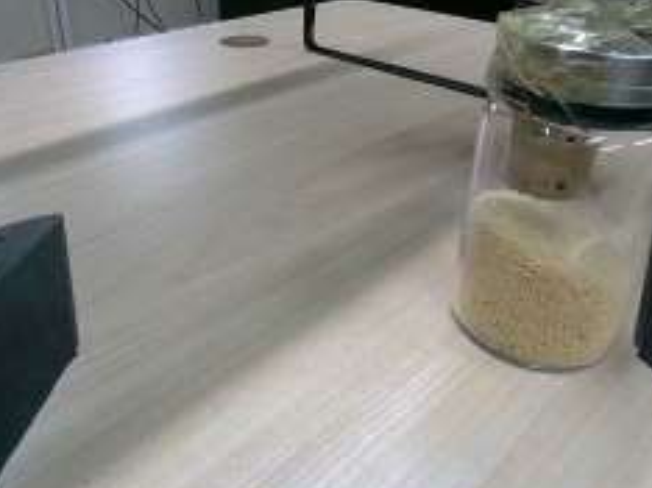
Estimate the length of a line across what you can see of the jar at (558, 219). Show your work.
True size ~ 11.2 cm
Edge pixels: (522, 365), (610, 13)
Apparent size = sqrt((610 - 522)**2 + (365 - 13)**2) = 363 px
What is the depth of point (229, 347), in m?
0.207
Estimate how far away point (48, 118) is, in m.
0.392
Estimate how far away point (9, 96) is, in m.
0.432
